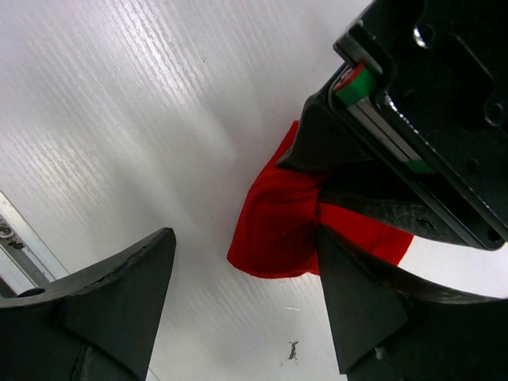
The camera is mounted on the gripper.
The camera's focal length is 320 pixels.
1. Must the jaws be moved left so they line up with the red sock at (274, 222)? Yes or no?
No.
